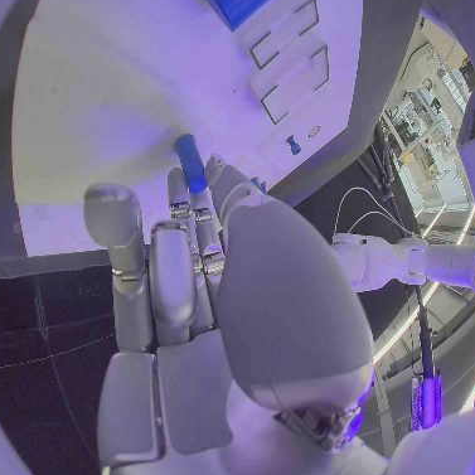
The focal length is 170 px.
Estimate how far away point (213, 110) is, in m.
0.13
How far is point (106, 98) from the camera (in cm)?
7.5
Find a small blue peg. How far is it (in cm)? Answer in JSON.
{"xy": [189, 161], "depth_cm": 12.8}
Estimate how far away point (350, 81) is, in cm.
17.4
